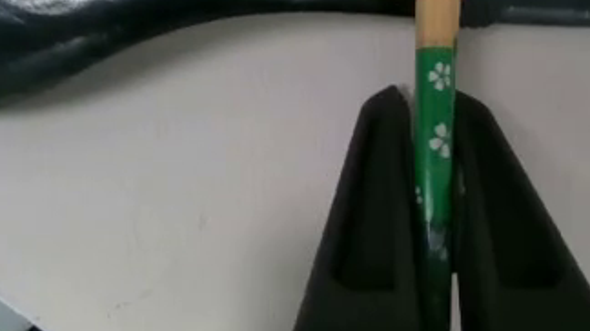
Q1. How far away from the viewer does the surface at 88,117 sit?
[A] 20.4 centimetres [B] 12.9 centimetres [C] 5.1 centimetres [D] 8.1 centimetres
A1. [B] 12.9 centimetres

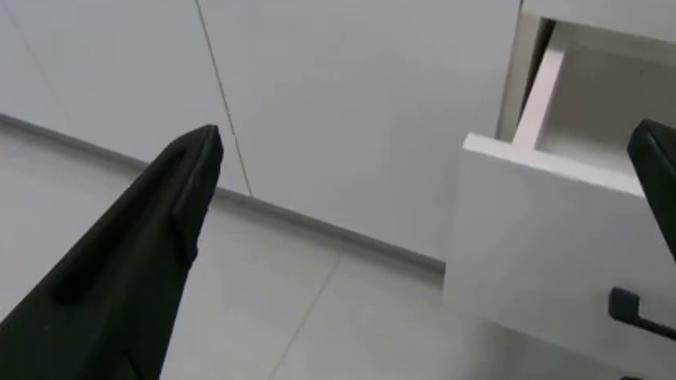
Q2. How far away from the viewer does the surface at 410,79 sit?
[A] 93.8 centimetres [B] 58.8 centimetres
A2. [B] 58.8 centimetres

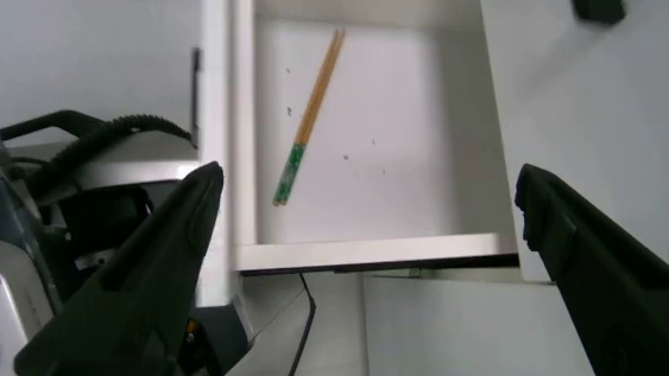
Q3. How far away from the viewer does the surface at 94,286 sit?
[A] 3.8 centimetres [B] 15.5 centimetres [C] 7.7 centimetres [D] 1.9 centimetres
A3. [C] 7.7 centimetres

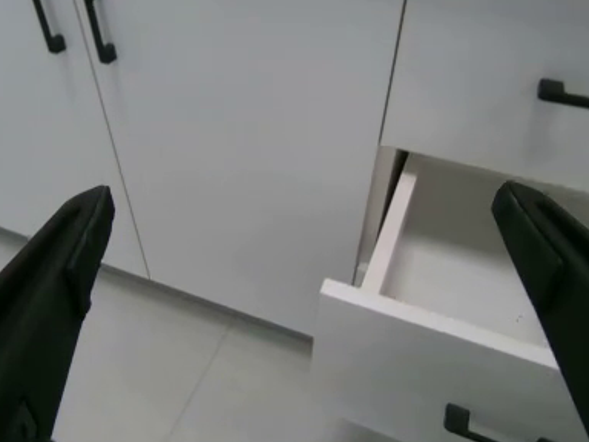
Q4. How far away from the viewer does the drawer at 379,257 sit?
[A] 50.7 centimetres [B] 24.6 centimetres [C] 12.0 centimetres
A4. [A] 50.7 centimetres

